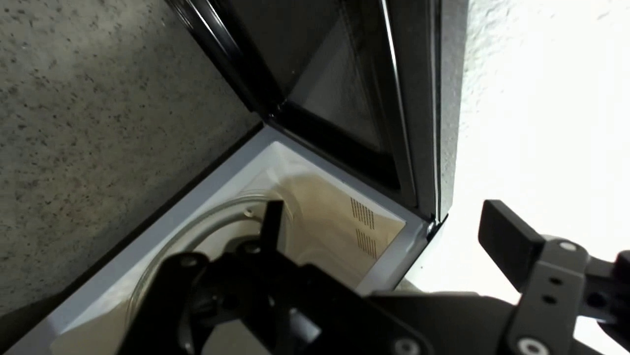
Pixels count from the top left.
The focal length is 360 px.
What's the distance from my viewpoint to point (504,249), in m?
0.14 m
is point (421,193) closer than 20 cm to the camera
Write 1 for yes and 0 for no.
0
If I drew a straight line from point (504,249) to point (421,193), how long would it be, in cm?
15 cm
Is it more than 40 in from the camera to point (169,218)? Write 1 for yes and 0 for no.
0
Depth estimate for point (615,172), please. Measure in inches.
10 in
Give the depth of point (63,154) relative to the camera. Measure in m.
0.33 m
